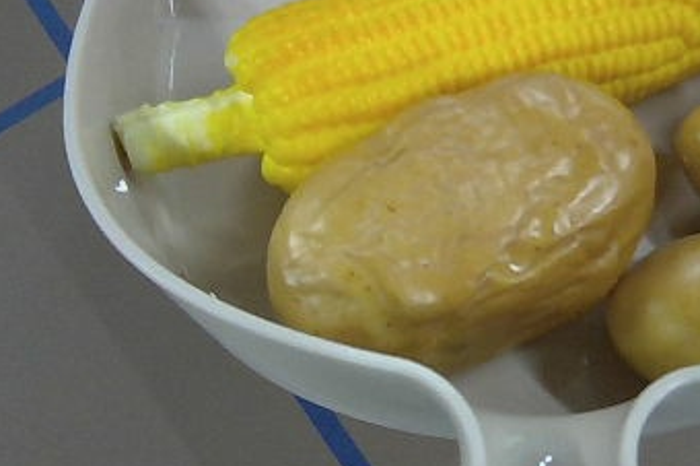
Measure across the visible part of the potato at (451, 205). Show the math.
Physical span ≈ 5.6 cm
Endpoints: (404, 112), (519, 340)
Apparent span = √((519 - 404)² + (340 - 112)²) = 255 px
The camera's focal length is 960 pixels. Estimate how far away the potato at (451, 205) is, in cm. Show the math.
Depth = focal length · physical span / apparent span = 960 · 5.6 / 255 = 21.1 cm
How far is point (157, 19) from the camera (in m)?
0.238
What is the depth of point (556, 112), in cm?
20.6
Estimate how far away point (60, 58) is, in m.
0.482
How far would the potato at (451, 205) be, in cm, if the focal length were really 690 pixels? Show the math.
Depth = focal length · physical span / apparent span = 690 · 5.6 / 255 = 15.2 cm
